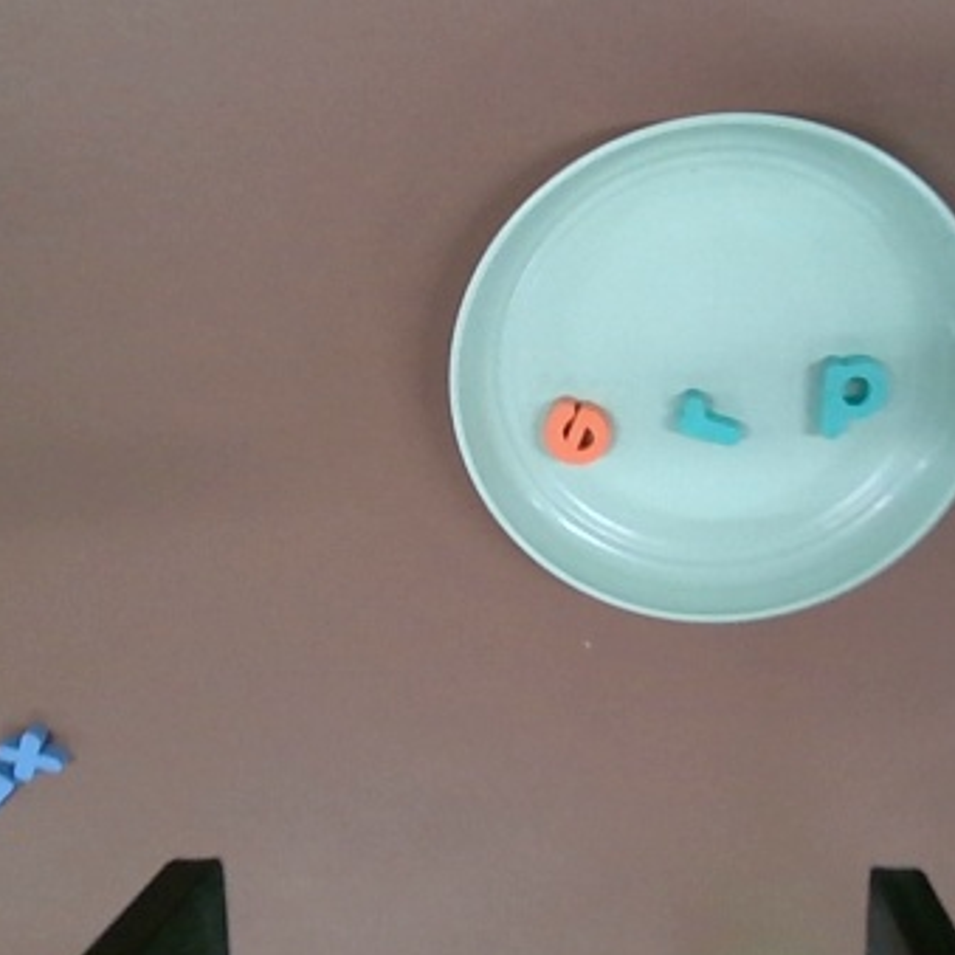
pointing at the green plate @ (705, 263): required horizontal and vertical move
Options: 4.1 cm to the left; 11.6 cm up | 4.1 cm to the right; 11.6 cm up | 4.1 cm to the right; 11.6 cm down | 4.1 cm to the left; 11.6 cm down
4.1 cm to the right; 11.6 cm up
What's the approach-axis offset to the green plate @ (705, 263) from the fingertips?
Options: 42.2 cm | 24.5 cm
24.5 cm
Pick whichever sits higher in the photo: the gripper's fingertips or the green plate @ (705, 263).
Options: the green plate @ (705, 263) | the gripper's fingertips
the green plate @ (705, 263)
